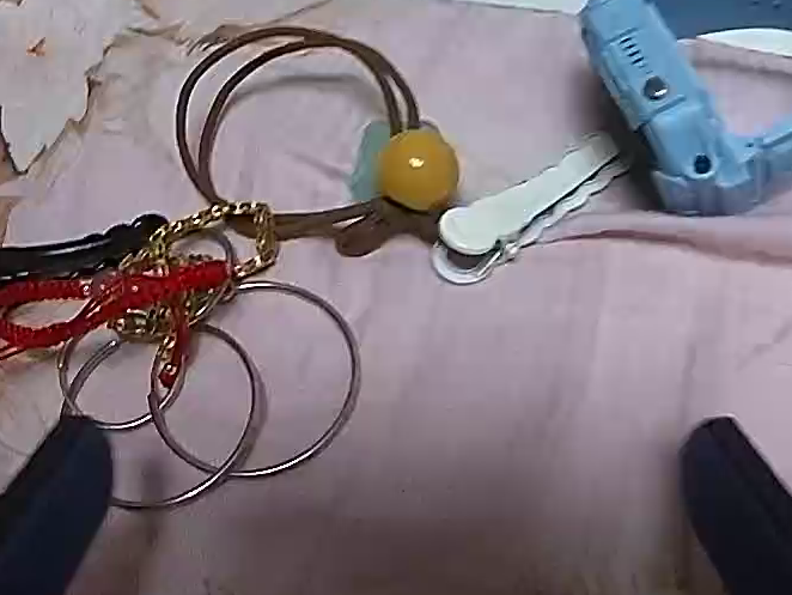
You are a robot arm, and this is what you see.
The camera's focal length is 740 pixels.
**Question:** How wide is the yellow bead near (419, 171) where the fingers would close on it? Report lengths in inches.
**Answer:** approx. 0.7 in

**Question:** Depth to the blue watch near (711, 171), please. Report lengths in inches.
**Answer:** approx. 5.3 in

